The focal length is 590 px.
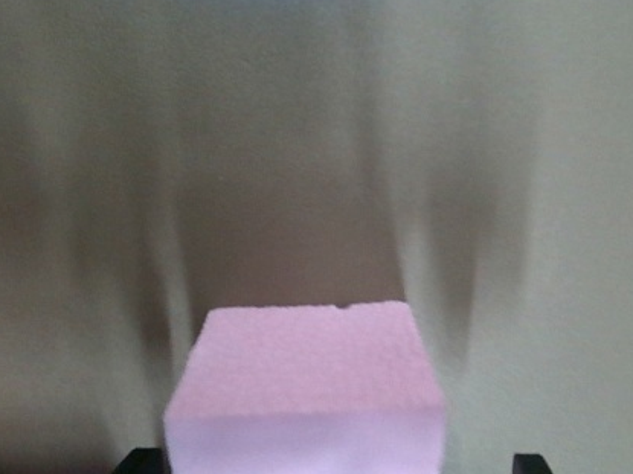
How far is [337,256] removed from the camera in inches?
6.91

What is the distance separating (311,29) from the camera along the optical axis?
160 millimetres

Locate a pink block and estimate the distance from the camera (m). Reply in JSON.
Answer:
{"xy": [304, 468], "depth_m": 0.125}

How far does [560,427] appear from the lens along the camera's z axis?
0.625 feet

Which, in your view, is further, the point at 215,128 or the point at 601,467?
the point at 601,467

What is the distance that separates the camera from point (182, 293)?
0.586 ft

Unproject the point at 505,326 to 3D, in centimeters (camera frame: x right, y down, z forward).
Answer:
(6.0, 2.9, 18.1)

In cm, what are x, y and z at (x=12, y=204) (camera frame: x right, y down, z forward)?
(-8.3, -0.9, 17.2)

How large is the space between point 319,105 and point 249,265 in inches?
1.98

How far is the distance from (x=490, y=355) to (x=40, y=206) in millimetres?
140

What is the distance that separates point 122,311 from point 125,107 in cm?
5.9

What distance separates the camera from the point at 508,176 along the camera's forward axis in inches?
6.66

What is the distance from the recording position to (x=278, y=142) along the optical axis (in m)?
0.17

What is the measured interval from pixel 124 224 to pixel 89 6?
0.06m

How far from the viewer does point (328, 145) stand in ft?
0.55

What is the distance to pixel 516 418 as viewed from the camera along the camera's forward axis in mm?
189

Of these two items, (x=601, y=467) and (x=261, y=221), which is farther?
(x=601, y=467)
